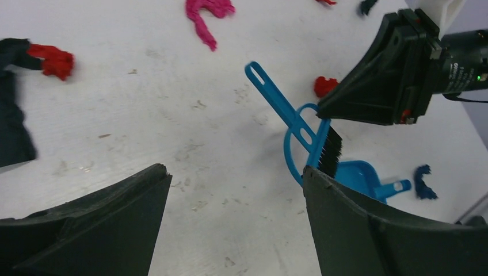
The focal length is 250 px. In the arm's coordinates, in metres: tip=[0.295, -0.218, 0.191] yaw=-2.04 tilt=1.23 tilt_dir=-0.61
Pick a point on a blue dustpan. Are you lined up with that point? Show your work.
Blue dustpan: at (356, 175)
Going straight down, the gripper lands at: (187, 196)
Error right in the picture: about 0.269 m
Error up in the picture: about 0.044 m
Picture right, in the arm's axes = (cos(yaw), sin(yaw)) = (cos(-2.04), sin(-2.04)) = (-0.452, -0.892)
Picture up, in the arm's axes = (-sin(yaw), cos(yaw)) = (0.892, -0.452)
Move = error right * picture right + error up * picture up = 0.269 * (-0.452, -0.892) + 0.044 * (0.892, -0.452) = (-0.082, -0.260) m
Target = tip + move = (0.295, -0.218) + (-0.082, -0.260) = (0.213, -0.478) m
Distance to move = sqrt((-0.082)^2 + (-0.260)^2) = 0.273 m
Lined up (within 0.02 m)? 0.273 >= 0.02, so no
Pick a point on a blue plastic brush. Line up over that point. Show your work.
Blue plastic brush: at (324, 148)
Going straight down, the gripper lands at: (187, 196)
Error right in the picture: about 0.135 m
Error up in the picture: about 0.050 m
Picture right, in the arm's axes = (cos(yaw), sin(yaw)) = (cos(-2.04), sin(-2.04)) = (-0.452, -0.892)
Picture up, in the arm's axes = (-sin(yaw), cos(yaw)) = (0.892, -0.452)
Move = error right * picture right + error up * picture up = 0.135 * (-0.452, -0.892) + 0.050 * (0.892, -0.452) = (-0.016, -0.143) m
Target = tip + move = (0.295, -0.218) + (-0.016, -0.143) = (0.279, -0.361) m
Distance to move = sqrt((-0.016)^2 + (-0.143)^2) = 0.144 m
Lined up before moving (within 0.02 m)? 0.144 >= 0.02, so no
